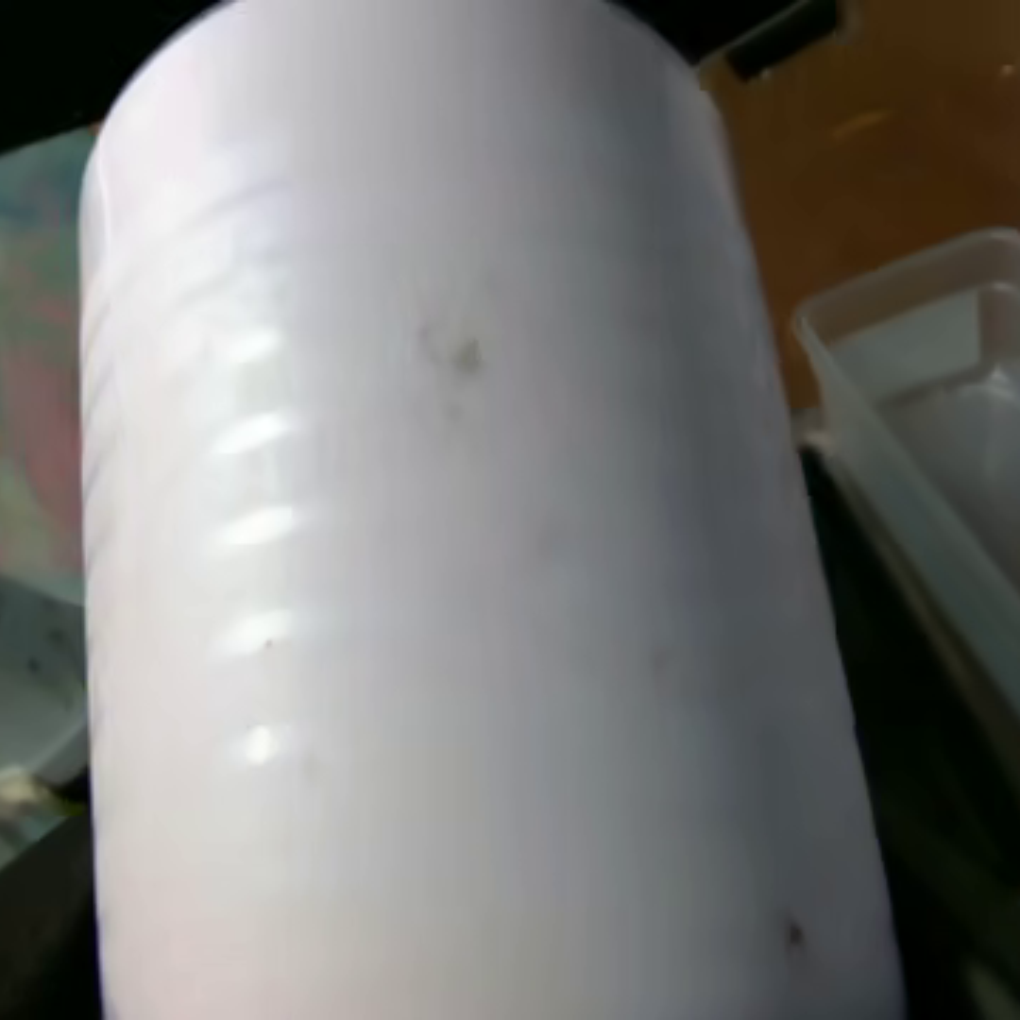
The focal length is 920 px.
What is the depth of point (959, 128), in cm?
79.9
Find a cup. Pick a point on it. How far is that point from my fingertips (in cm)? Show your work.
Where the fingertips would meet: pixel (462, 842), depth: about 9.5 cm
Cup: pixel (449, 570), depth: about 6.6 cm
Forward = object depth - fingertip depth = 6.6 - 9.5 = -2.9 cm
Right of the fingertips: about -0.1 cm
Down from the fingertips: about -3.0 cm
Total distance = sqrt(forward^2 + right^2 + down^2) = sqrt((-2.9)^2 + (-0.1)^2 + (-3.0)^2) = 4.2 cm
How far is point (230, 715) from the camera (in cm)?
6.7
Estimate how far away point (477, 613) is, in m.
0.065
